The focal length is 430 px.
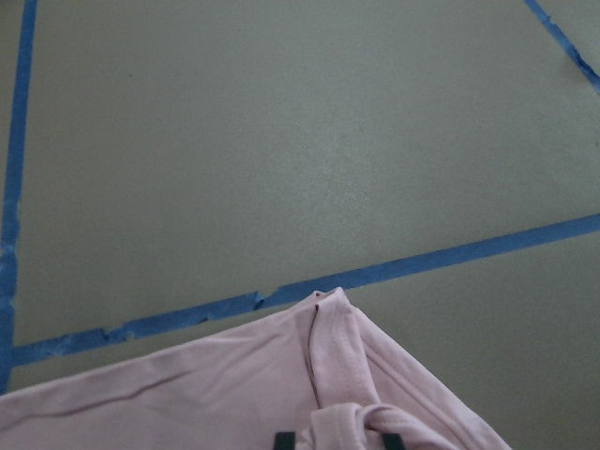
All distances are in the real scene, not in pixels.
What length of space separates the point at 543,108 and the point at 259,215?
0.210 m

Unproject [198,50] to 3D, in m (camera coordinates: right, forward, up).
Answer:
(-0.076, 0.322, 0.129)

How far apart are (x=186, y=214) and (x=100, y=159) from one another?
0.070m

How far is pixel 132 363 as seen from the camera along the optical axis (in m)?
0.204

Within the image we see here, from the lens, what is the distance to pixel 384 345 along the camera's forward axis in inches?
8.30

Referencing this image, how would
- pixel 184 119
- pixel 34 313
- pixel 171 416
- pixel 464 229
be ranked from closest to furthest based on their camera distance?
pixel 171 416
pixel 34 313
pixel 464 229
pixel 184 119

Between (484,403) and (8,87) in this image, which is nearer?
(484,403)

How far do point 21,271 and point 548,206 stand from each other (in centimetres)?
29.9

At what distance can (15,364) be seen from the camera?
20.5 cm

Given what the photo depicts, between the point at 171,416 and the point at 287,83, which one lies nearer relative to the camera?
the point at 171,416

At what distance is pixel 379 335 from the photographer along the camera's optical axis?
213mm

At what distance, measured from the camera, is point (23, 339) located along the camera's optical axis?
0.693ft

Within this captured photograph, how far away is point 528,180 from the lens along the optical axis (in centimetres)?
26.6

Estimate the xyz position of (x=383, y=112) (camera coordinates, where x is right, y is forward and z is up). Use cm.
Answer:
(5.6, 29.3, 7.5)

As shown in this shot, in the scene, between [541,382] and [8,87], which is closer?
[541,382]

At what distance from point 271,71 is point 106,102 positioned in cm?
11.5

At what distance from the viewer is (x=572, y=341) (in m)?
0.216

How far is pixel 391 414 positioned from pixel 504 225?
132 millimetres

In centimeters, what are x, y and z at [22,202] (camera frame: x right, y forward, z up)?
(-16.1, 25.1, 1.2)

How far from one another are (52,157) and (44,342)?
0.387ft

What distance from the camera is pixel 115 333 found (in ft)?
0.701

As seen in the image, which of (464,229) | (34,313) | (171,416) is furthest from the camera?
(464,229)

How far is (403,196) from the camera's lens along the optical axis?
0.259 metres
